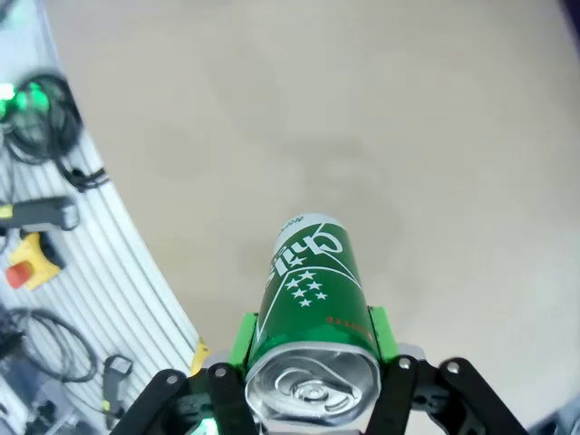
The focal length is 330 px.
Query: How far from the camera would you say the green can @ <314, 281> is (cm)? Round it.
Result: 12 cm
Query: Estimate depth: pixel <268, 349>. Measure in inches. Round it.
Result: 4 in
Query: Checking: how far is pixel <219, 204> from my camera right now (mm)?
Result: 319 mm
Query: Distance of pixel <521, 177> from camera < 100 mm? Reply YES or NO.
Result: NO
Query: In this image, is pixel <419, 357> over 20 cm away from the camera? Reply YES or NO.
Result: NO
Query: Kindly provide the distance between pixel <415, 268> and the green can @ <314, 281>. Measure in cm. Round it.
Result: 23 cm
